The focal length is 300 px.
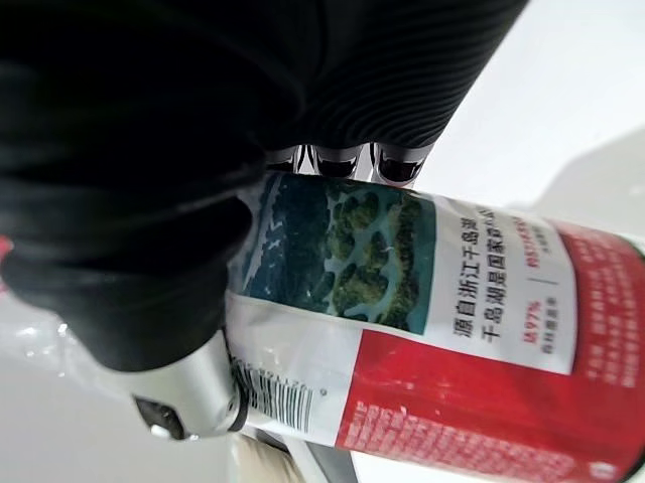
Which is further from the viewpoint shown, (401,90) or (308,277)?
(308,277)

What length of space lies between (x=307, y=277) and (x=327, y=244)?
0.011m

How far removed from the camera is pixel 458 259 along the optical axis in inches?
3.17

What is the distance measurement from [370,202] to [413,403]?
0.054 m

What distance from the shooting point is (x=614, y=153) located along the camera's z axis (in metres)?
0.149

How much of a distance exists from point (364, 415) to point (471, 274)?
0.148ft

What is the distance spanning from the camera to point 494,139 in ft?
0.733

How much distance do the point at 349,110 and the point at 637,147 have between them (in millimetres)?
162

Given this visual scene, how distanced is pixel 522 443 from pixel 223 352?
0.074 meters

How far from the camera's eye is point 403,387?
0.075 metres

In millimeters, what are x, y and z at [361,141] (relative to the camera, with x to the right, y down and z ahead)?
(13, -30, 81)

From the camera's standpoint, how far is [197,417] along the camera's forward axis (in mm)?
76

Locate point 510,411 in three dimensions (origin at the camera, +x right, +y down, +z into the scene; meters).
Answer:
(0.046, 0.037, 0.071)

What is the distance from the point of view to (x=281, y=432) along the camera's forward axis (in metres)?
0.090

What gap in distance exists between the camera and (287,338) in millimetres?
80

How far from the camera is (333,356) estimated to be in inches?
3.05

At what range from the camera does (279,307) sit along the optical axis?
0.267 feet

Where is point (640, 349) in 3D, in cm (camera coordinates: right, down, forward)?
(7.8, 2.3, 7.1)

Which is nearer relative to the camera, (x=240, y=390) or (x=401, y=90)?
(x=401, y=90)
